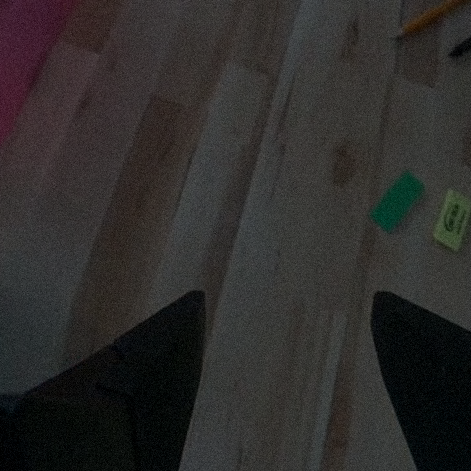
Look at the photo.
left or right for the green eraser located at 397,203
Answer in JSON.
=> {"value": "right"}
